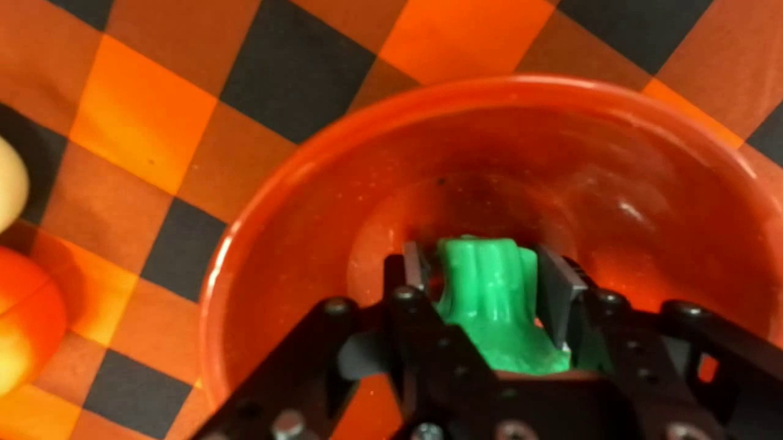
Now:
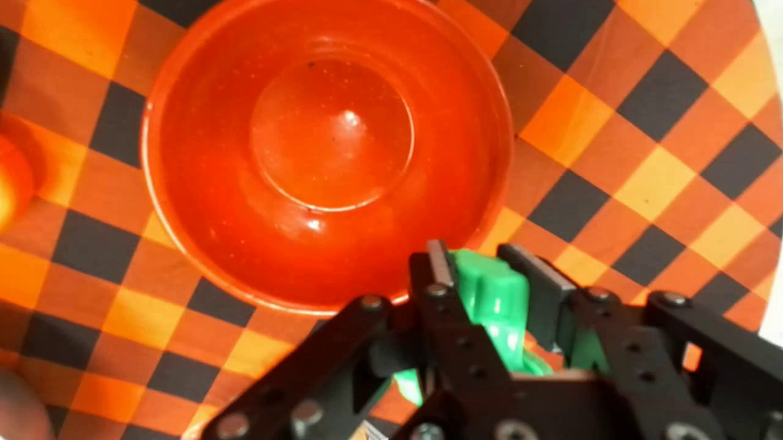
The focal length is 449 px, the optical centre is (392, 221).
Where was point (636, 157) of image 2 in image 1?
out of view
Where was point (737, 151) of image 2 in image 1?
out of view
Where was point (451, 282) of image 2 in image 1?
on the gripper
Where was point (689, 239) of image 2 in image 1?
out of view
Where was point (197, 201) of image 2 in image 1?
hidden
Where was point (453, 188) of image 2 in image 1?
hidden
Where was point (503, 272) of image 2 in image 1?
moved
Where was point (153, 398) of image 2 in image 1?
out of view
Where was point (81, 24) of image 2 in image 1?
[144, 126]
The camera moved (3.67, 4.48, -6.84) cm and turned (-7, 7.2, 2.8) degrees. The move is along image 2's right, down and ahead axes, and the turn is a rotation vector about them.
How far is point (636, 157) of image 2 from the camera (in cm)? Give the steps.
In image 1: out of view, so can't triangulate
Estimated depth ≈ 27.3 cm
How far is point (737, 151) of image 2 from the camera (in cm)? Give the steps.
In image 1: out of view, so can't triangulate
Estimated depth ≈ 27.9 cm
